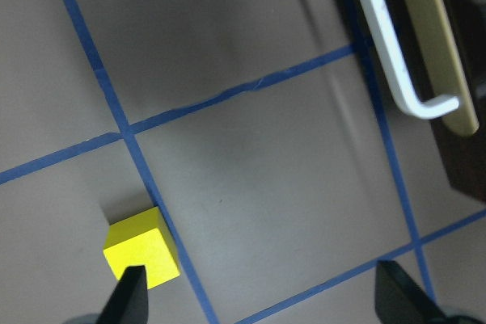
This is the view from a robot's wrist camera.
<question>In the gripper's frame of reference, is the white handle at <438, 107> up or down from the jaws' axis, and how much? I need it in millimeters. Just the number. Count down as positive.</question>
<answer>-67</answer>
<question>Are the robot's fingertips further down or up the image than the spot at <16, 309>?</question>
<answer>up</answer>
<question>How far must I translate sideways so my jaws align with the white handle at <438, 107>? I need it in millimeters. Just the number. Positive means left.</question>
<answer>-132</answer>
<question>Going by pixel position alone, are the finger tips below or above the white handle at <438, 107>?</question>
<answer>below</answer>
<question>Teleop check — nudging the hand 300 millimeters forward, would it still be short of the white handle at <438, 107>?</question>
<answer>no</answer>
